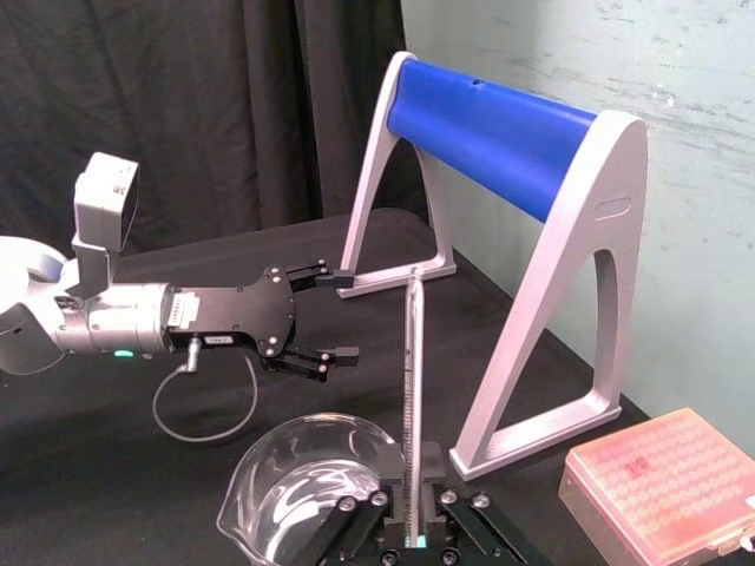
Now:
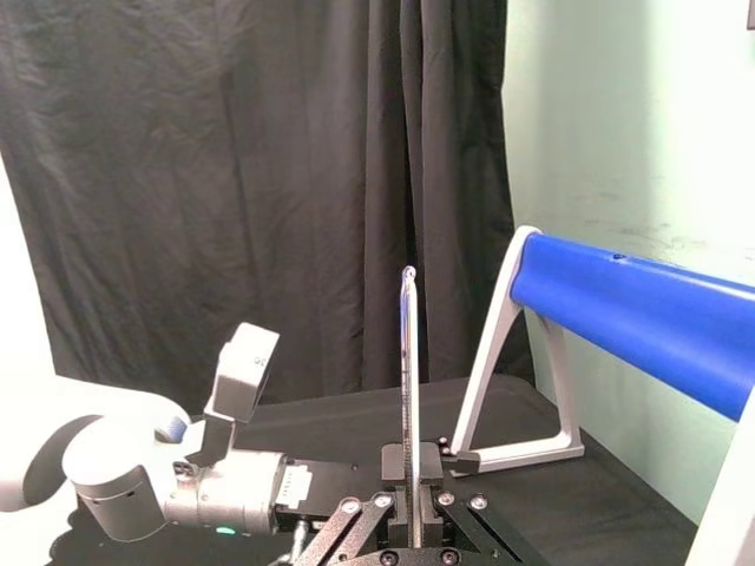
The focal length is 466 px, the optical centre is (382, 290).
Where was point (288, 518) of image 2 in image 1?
[181, 336]
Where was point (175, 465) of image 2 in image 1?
[57, 299]
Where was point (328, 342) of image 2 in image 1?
[222, 186]
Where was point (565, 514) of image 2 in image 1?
[434, 319]
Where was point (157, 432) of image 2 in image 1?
[31, 272]
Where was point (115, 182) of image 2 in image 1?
out of view
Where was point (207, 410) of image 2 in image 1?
[74, 242]
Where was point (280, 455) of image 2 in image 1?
[165, 285]
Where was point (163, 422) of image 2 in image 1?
[34, 262]
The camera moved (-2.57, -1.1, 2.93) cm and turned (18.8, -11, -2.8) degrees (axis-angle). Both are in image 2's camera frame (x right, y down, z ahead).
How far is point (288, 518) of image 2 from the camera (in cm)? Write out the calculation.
In image 1: (181, 336)
Lens distortion: small
Without the rotation = (181, 336) rotated by (-18.8, 11, 2.8) degrees = (263, 485)
Disparity in y = 485 − 518 = -33 px
Pixels from centre = 485 − 290 = 195 px
Depth = (focal length × move down − pixels from centre × move ahead) ÷ disparity = (466 × (-1.1) − 195 × 2.93) ÷ (-33) = (-512.6 − 571.35) ÷ (-33) = -1083.95 ÷ (-33) = 32.8 cm
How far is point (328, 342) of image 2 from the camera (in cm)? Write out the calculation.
In image 1: (222, 186)
Lens distortion: small
Without the rotation = (222, 186) rotated by (-18.8, 11, 2.8) degrees = (321, 337)
Disparity in x = 321 − 328 = -7 px, too small to triangulate
Depth ≈ 119.5 cm
